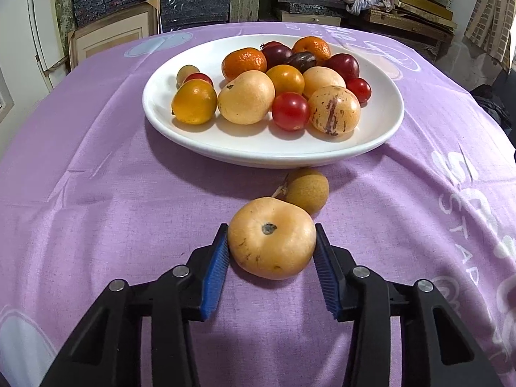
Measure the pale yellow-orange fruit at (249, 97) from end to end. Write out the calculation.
Actual size: about 4.6 cm
Endpoints: (224, 117), (271, 81)
Size in the image = sqrt((271 - 224)^2 + (117 - 81)^2) = 59 px
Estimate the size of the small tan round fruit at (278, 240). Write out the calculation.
Actual size: about 4.3 cm
Endpoints: (229, 223), (312, 253)
Size in the image = sqrt((312 - 229)^2 + (253 - 223)^2) = 88 px
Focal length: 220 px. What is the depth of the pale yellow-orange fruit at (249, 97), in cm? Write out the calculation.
Depth = focal length * actual size / size in the image = 220 * 4.6 / 59 = 17.2 cm
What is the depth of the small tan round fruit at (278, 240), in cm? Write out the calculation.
Depth = focal length * actual size / size in the image = 220 * 4.3 / 88 = 10.8 cm
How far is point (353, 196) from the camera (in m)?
0.150
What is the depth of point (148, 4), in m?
0.778
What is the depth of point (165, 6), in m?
0.872
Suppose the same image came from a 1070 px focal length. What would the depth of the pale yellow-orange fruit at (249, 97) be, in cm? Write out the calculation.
Depth = focal length * actual size / size in the image = 1070 * 4.6 / 59 = 83.4 cm
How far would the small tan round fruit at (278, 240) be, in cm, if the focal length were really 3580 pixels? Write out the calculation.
Depth = focal length * actual size / size in the image = 3580 * 4.3 / 88 = 174.9 cm
